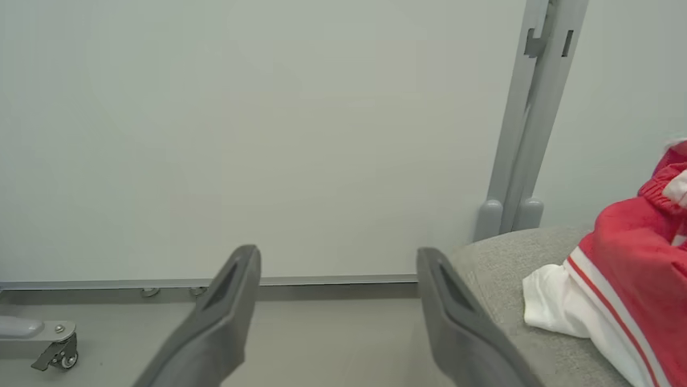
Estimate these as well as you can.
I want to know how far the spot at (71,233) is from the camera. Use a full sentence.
The depth of the spot at (71,233) is 67.7 cm.
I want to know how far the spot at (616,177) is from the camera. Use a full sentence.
The depth of the spot at (616,177) is 67.0 cm.
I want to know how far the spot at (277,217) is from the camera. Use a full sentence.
The depth of the spot at (277,217) is 68.3 cm.
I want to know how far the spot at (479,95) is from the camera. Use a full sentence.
The depth of the spot at (479,95) is 60.4 cm.
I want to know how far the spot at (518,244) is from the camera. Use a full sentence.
The depth of the spot at (518,244) is 39.1 cm.
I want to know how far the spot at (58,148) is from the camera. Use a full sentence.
The depth of the spot at (58,148) is 60.5 cm.
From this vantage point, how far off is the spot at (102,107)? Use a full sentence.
The camera is separated from the spot at (102,107) by 58.0 cm.
